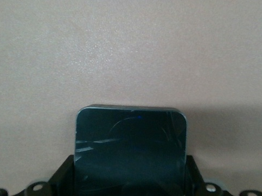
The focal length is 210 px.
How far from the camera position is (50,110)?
0.16 meters

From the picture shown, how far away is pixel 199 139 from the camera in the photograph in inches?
5.86

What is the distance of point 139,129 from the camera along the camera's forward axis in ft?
0.45

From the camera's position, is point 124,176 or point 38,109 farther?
point 38,109

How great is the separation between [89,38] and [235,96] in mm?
113

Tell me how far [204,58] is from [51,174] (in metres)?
0.14

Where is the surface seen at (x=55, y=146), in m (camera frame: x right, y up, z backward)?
(-0.056, -0.035, -0.160)

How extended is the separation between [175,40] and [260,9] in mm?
65

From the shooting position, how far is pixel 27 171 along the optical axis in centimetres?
16.4

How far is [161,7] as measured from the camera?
0.15m

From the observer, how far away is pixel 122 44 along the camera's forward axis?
152mm

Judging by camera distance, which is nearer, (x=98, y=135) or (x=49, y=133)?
(x=98, y=135)

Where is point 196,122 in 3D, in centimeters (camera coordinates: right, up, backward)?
(4.7, -1.7, -14.8)

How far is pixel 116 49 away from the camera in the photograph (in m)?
0.15

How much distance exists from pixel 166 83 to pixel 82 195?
93mm

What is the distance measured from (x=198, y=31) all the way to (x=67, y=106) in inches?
4.32

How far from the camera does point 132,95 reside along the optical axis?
0.15m

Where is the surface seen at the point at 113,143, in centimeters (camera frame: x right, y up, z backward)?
(-1.1, -2.9, -13.7)

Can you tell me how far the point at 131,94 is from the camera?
153 mm

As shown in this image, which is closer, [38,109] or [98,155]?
[98,155]

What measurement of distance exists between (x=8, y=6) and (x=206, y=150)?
180 millimetres
